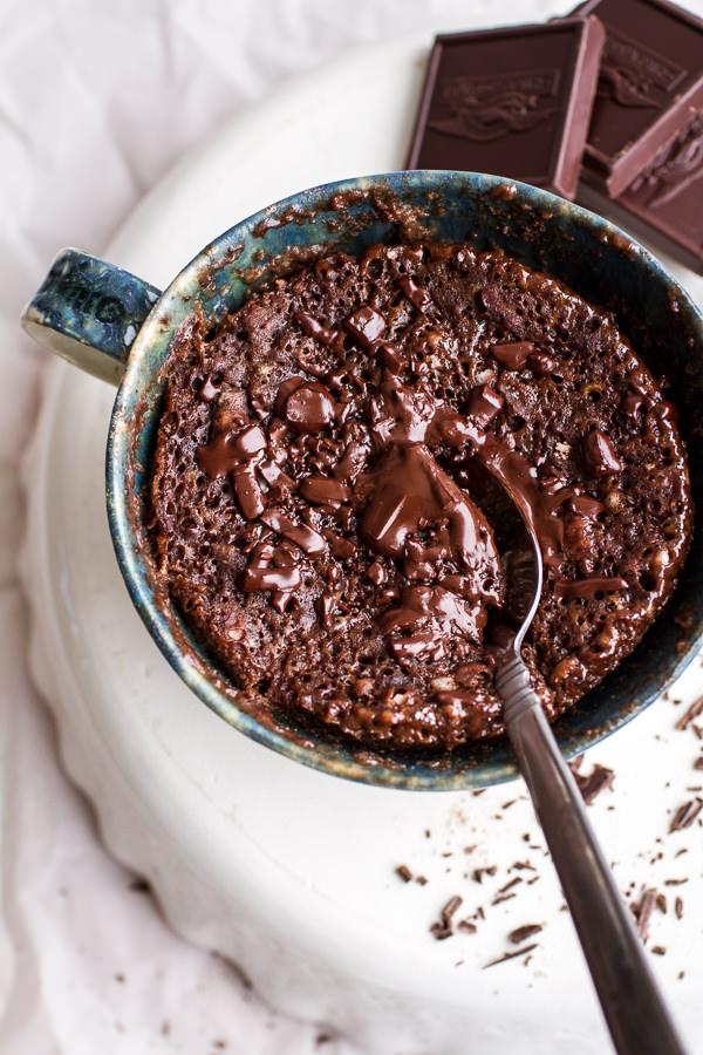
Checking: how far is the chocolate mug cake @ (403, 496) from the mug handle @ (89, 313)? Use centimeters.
5.5 centimeters

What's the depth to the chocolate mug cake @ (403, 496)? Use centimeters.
21.7 centimeters

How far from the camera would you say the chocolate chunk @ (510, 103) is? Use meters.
0.268 meters

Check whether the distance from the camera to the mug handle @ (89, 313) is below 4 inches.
nope

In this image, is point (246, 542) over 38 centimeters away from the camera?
nope

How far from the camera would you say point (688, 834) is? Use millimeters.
251 millimeters

